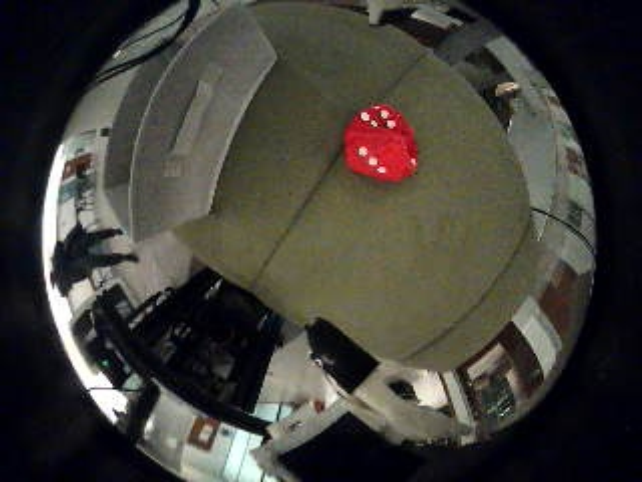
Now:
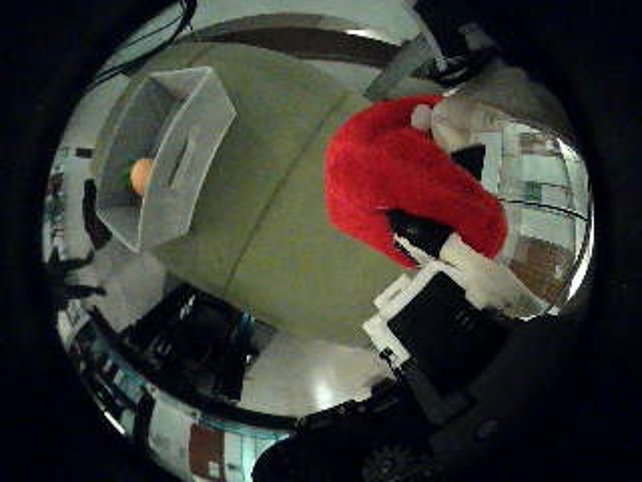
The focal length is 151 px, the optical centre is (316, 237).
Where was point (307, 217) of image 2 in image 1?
[375, 205]
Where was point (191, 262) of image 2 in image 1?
[216, 246]
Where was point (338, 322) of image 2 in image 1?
[381, 336]
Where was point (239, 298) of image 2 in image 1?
[269, 292]
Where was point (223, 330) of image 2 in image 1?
[250, 317]
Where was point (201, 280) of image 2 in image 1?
[226, 269]
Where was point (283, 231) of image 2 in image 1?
[339, 221]
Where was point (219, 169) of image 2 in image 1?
[254, 129]
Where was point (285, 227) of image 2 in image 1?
[342, 216]
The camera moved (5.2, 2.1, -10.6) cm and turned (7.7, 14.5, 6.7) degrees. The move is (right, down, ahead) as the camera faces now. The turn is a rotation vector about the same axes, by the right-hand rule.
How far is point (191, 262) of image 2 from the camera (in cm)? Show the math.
Match in image 1: (216, 246)
Lens distortion: too large to triangulate
Depth by eye ≈ 34.2 cm
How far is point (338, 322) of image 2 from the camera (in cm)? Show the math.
Match in image 1: (381, 336)
Lens distortion: too large to triangulate
Depth by eye ≈ 45.3 cm
